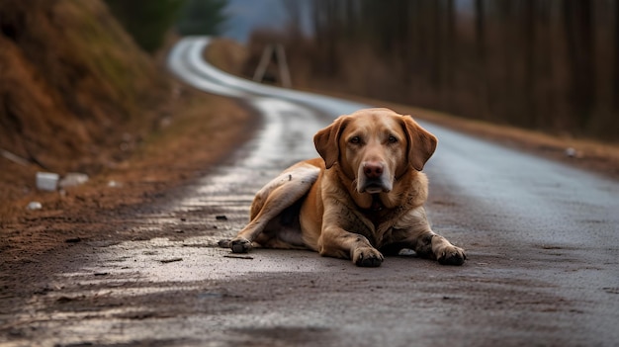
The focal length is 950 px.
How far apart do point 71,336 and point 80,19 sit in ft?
91.8

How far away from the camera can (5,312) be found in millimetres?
5297

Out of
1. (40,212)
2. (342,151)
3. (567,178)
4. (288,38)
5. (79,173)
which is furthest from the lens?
(288,38)

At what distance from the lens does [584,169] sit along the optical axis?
15.9 meters

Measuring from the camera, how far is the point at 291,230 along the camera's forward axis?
802cm

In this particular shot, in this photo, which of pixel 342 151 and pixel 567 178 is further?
pixel 567 178

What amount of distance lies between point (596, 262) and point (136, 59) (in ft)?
120

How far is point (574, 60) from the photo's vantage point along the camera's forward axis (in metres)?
30.6

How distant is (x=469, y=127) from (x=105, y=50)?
1303 cm

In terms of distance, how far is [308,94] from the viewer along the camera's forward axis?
139ft

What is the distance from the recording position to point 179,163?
1714 cm

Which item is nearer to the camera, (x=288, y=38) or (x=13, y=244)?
(x=13, y=244)

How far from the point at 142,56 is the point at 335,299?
139ft

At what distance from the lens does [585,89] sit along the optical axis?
29.8 m

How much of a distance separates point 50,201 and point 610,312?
8.52m

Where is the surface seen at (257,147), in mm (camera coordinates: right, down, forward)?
(-1057, -524, 19266)

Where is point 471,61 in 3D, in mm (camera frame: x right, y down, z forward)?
(8438, -5832, 49375)

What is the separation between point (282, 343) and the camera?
4395mm

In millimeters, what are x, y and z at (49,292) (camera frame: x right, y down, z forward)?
(-1611, 736, 5871)

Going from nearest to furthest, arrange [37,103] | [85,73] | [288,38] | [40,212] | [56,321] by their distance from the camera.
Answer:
[56,321] < [40,212] < [37,103] < [85,73] < [288,38]

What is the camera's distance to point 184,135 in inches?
931

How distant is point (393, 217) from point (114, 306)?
2.48m

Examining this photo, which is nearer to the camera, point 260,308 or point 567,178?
point 260,308
